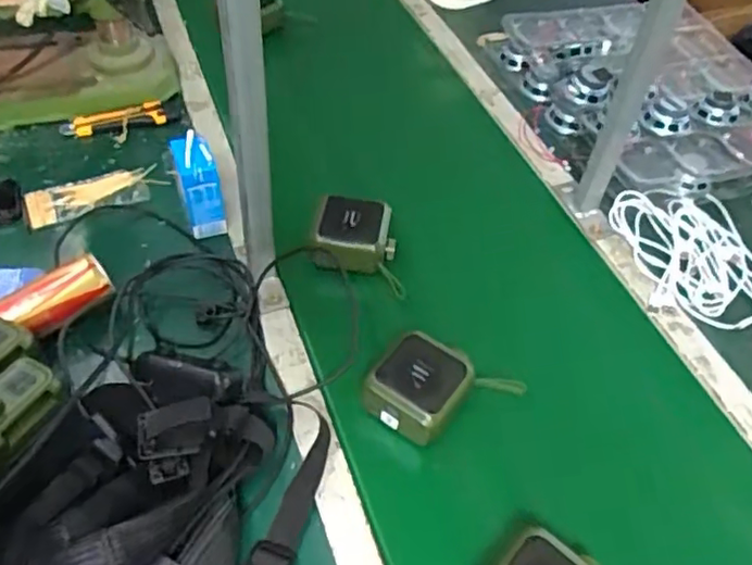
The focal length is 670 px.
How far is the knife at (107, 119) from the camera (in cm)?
96.3
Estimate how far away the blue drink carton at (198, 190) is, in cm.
80.6
